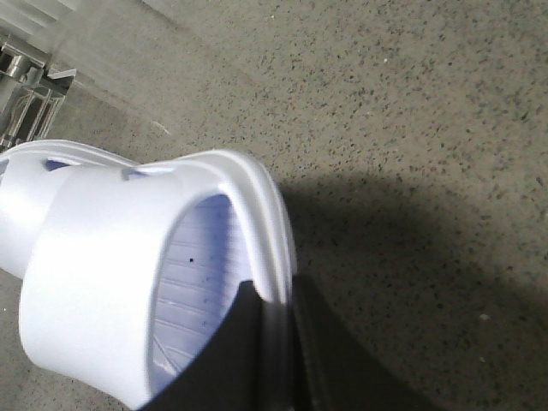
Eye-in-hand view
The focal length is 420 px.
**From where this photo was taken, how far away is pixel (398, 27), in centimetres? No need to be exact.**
26

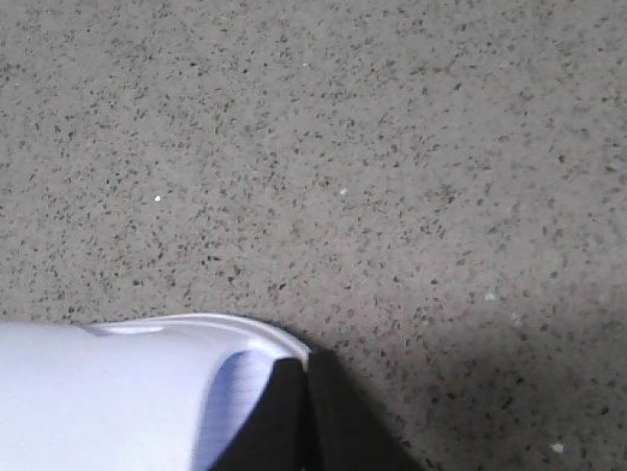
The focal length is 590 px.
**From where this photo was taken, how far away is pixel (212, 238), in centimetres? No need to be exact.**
25

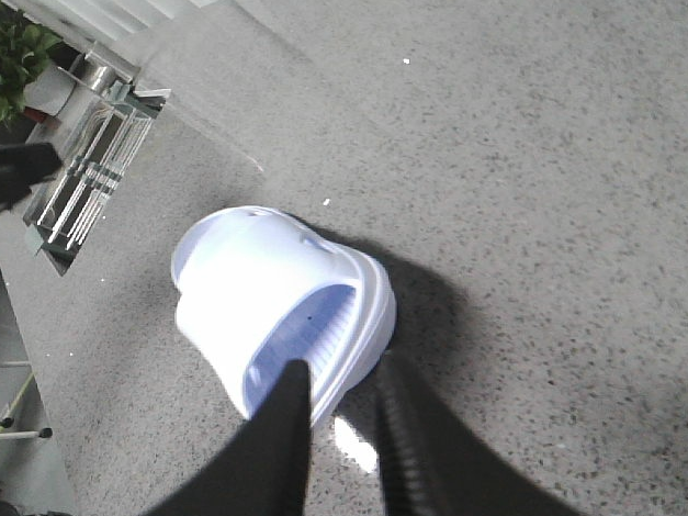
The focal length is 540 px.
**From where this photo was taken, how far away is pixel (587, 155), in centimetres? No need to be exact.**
28

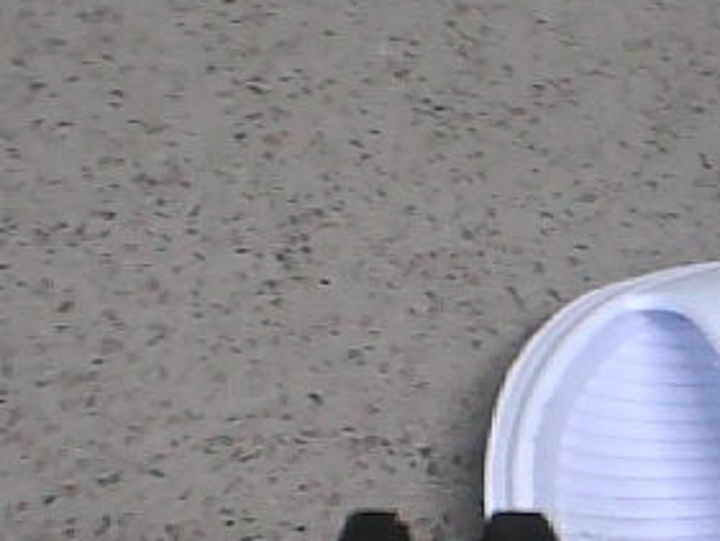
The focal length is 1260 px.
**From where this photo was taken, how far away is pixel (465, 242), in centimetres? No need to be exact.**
29

